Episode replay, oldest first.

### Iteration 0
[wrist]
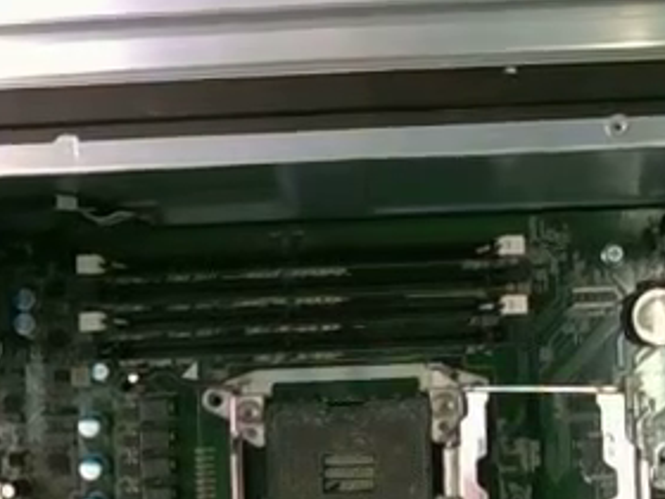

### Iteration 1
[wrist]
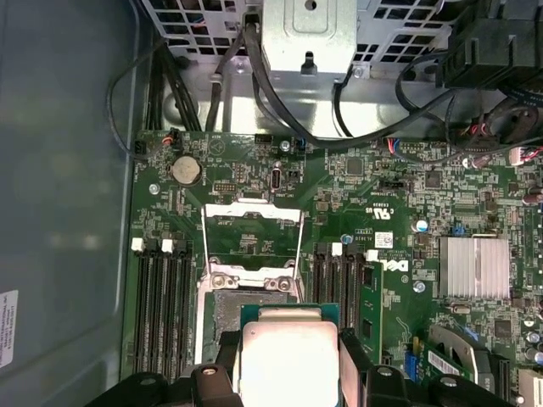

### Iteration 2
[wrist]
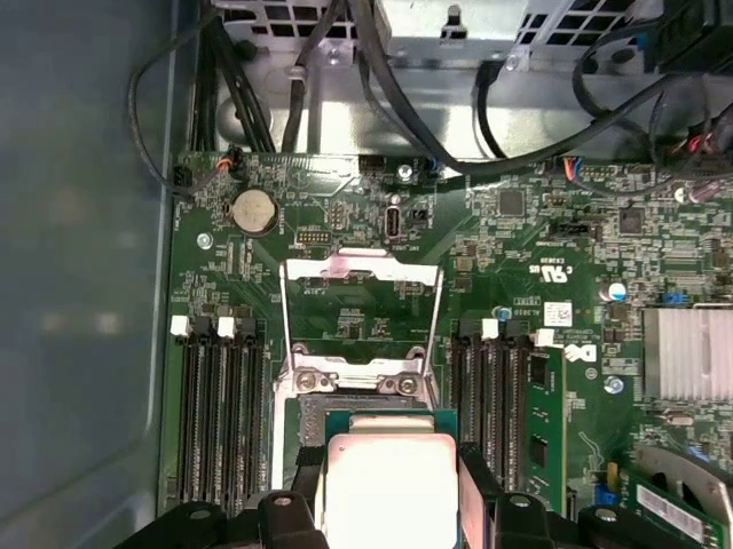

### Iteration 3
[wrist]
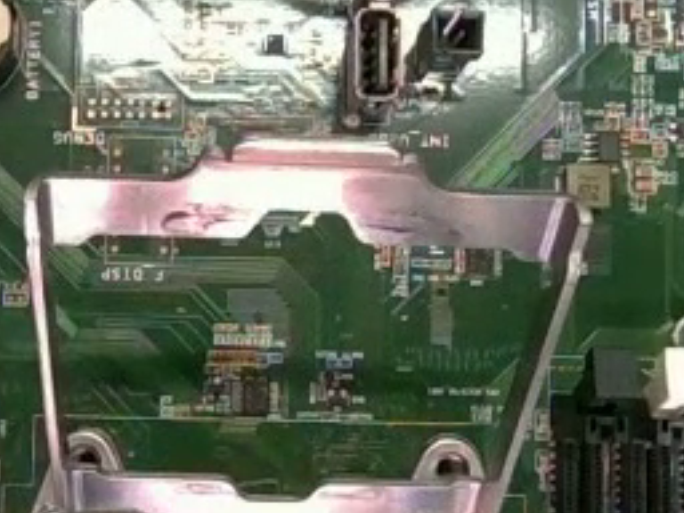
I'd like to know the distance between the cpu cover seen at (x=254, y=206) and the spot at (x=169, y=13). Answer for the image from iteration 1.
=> 13.7 centimeters
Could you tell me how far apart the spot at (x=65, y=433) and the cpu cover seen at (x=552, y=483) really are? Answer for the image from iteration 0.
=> 17.6 centimeters
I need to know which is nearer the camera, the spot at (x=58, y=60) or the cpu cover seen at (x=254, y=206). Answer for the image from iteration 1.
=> The spot at (x=58, y=60)
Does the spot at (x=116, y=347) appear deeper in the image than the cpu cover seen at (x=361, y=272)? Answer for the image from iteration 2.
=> No
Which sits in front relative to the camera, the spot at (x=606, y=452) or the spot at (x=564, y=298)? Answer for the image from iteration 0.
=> The spot at (x=606, y=452)
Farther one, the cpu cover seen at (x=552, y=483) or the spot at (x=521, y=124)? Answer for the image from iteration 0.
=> The cpu cover seen at (x=552, y=483)
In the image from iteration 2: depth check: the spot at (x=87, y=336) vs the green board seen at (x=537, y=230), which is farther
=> The green board seen at (x=537, y=230)
